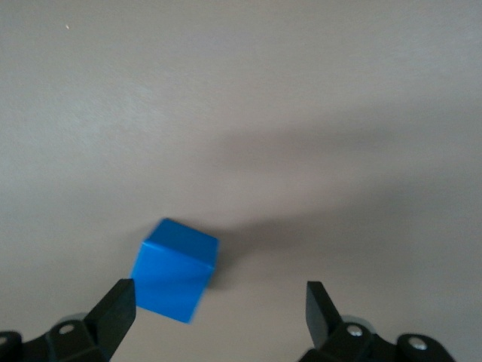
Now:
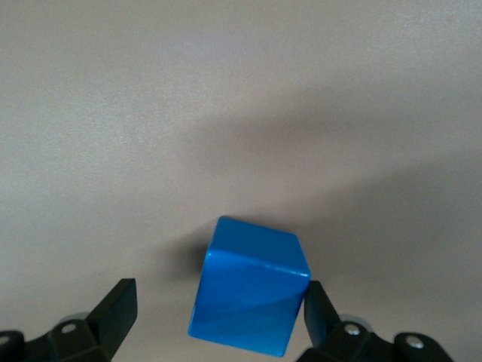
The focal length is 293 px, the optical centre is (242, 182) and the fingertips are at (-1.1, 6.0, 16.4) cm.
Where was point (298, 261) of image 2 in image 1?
[209, 257]
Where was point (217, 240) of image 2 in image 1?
[153, 235]
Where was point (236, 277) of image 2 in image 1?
[162, 263]
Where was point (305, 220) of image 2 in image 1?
[226, 227]
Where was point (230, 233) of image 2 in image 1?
[165, 231]
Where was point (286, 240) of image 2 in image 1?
[207, 241]
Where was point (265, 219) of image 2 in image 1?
[197, 223]
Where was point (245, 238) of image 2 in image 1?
[176, 236]
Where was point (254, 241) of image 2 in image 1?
[182, 239]
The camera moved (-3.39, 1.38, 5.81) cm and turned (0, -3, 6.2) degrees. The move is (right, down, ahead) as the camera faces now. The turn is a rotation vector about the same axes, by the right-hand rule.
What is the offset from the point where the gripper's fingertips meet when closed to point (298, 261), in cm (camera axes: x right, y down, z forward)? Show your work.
Match in image 1: (209, 257)
Lens distortion: small
Without the rotation = (209, 257) rotated by (0, 3, -6.2) degrees = (233, 259)
Shift in x = 233 - 298 = -65 px
Pixels from centre = 233 - 242 = -9 px
Depth = (focal length × move right - pixels from centre × move ahead) / shift = (293 × (-3.39) - (-9) × 5.81) / (-65) = (-993.27 - (-52.29)) / (-65) = -940.98 / (-65) = 14.5 cm
Right of the camera = (x - centre x) × depth / focal length = (298 - 242) × 14.5 / 293 = 2.8 cm
Down from the camera = (y - centre y) × depth / focal length = (261 - 182) × 14.5 / 293 = 3.9 cm
From the fingertips = (right, down, depth) - fingertips = (2.8, 3.9, 14.5) - (-1.1, 6.0, 16.4) = (3.9, -2.1, -1.9) cm
Is that point where the fingertips would close? no
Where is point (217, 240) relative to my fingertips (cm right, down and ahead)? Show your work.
Match in image 1: (153, 235)
Lens distortion: small
Without the rotation = (153, 235) rotated by (0, 3, -6.2) degrees = (176, 243)
Shift in x = 176 - 217 = -41 px
Pixels from centre = 176 - 242 = -66 px
Depth = (focal length × move right - pixels from centre × move ahead) / shift = (293 × (-3.39) - (-66) × 5.81) / (-41) = (-993.27 - (-383.46)) / (-41) = -609.81 / (-41) = 14.9 cm
Right of the camera = (x - centre x) × depth / focal length = (217 - 242) × 14.9 / 293 = -1.3 cm
Down from the camera = (y - centre y) × depth / focal length = (240 - 182) × 14.9 / 293 = 2.9 cm
From the fingertips = (right, down, depth) - fingertips = (-1.3, 2.9, 14.9) - (-1.1, 6.0, 16.4) = (-0.2, -3.1, -1.5) cm
Is that point where the fingertips would close? no
